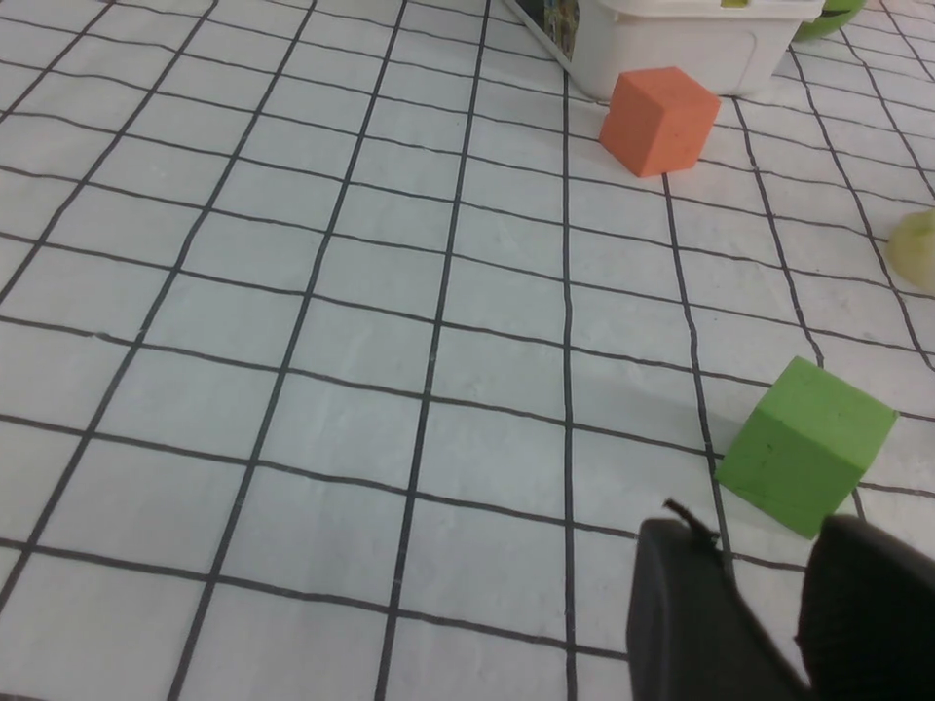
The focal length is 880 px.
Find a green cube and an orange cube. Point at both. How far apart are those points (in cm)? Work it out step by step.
Green cube: at (804, 442), depth ≈ 25.4 cm
Orange cube: at (657, 120), depth ≈ 39.7 cm
Gap across the image ≈ 13.2 cm
Depth gap = 39.7 - 25.4 = 14.3 cm
Distance = sqrt(gap across the image^2 + depth gap^2) = sqrt(13.2^2 + 14.3^2) = 19.5 cm
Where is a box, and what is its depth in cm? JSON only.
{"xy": [682, 39], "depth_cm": 44.0}
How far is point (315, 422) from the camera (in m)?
0.275
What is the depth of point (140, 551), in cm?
23.3
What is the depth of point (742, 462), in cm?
27.2
